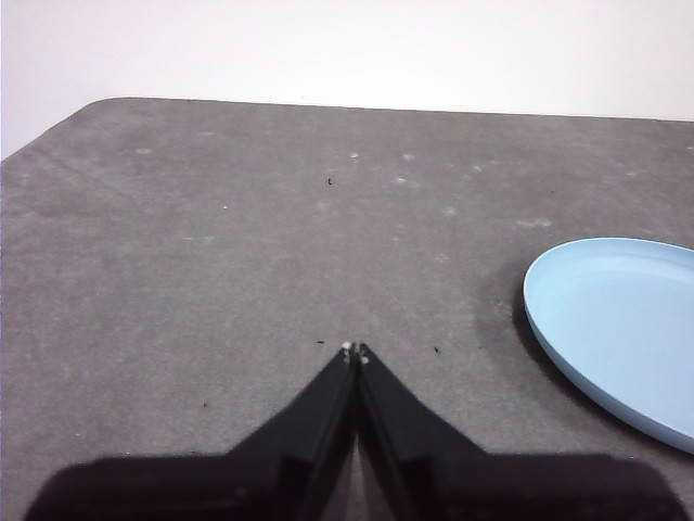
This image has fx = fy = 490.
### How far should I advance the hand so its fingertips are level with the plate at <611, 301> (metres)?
0.21

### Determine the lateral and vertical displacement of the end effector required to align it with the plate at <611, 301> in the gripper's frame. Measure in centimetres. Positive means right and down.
+18, +8

